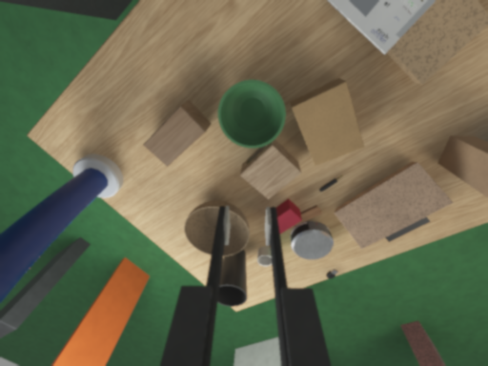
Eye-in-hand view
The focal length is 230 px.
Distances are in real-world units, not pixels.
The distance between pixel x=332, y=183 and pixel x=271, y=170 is 12.7 cm.
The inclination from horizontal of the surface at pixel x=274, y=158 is 0°.
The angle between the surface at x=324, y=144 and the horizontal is 0°.
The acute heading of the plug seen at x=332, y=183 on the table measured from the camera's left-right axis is 45°.
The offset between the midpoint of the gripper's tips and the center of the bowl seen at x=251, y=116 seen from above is 2.0 cm.
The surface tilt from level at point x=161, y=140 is 0°.
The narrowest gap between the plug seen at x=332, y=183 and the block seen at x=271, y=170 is 6.9 cm.
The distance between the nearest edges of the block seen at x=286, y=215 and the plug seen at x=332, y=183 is 5.6 cm.
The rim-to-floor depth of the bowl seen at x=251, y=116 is 3.8 cm.
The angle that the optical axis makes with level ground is 59°.
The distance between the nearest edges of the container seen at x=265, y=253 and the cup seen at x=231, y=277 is 2.6 cm.
